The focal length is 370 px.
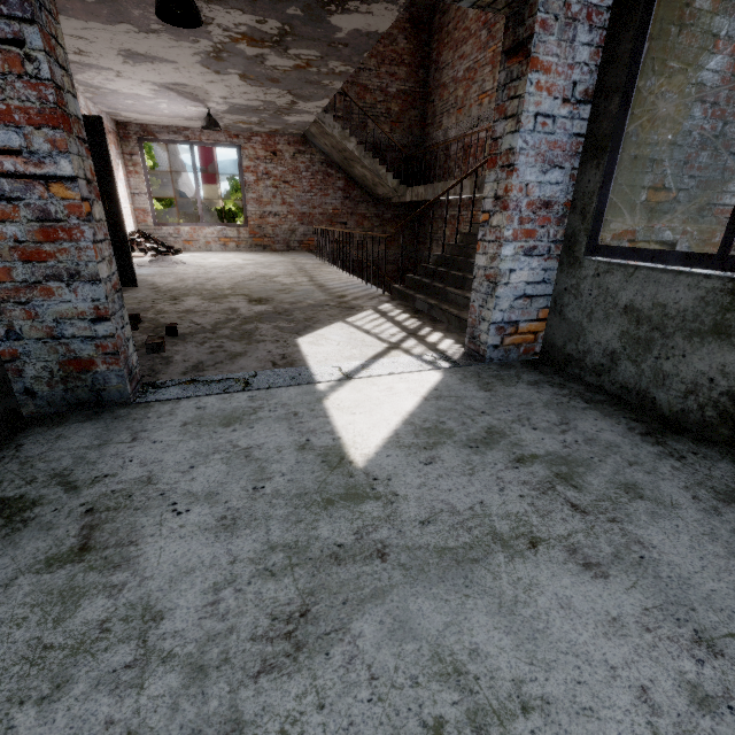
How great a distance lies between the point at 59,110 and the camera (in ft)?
5.26

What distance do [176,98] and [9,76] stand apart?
7689 mm

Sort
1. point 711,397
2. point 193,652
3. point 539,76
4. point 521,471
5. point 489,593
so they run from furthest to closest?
point 539,76 → point 711,397 → point 521,471 → point 489,593 → point 193,652

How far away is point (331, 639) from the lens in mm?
971

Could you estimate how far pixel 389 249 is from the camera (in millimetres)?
12844

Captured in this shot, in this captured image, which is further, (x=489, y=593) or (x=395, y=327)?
(x=395, y=327)

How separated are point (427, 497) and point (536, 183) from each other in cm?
218

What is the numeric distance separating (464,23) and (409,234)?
5.51 metres

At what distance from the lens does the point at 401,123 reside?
37.7ft

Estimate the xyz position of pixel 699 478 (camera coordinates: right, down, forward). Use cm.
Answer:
(146, 49, 162)

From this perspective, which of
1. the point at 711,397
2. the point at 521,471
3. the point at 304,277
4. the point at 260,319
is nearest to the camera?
the point at 521,471

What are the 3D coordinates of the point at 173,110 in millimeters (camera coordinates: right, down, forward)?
(-4406, -5844, 8367)

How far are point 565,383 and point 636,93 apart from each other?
5.75 ft

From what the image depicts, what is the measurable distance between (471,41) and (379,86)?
9.36ft

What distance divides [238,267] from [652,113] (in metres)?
7.17

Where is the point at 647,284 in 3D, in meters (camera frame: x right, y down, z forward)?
(1.63, -0.48, 2.14)

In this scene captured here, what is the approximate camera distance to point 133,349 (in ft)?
7.47

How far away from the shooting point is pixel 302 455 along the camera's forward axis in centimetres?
172

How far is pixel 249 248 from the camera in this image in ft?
37.5

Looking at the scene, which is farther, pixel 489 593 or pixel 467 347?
pixel 467 347

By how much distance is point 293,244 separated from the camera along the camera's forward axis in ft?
38.7

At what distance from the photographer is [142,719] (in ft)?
2.66
